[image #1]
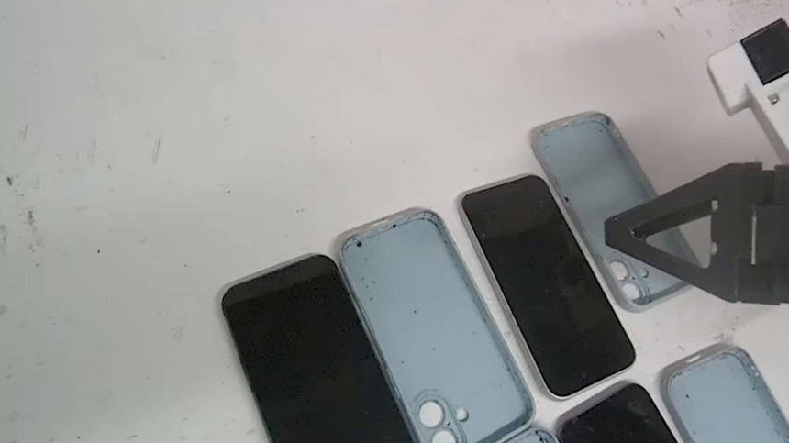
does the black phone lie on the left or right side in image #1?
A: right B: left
A

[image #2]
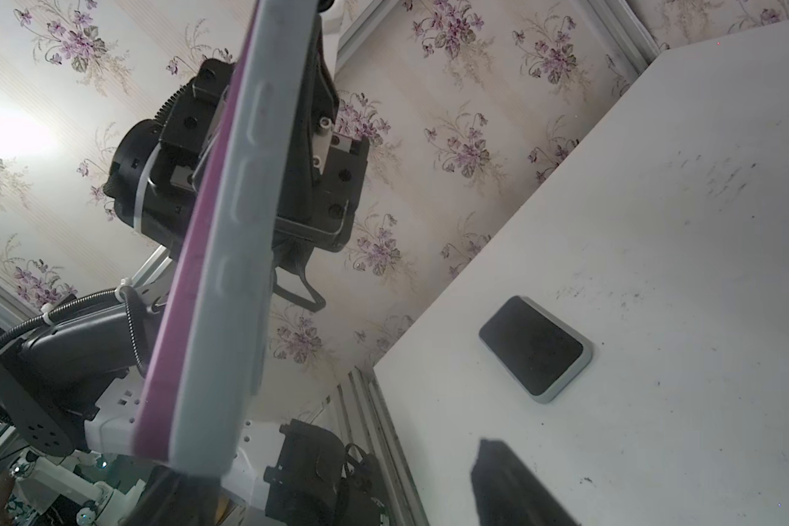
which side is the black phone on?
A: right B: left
A

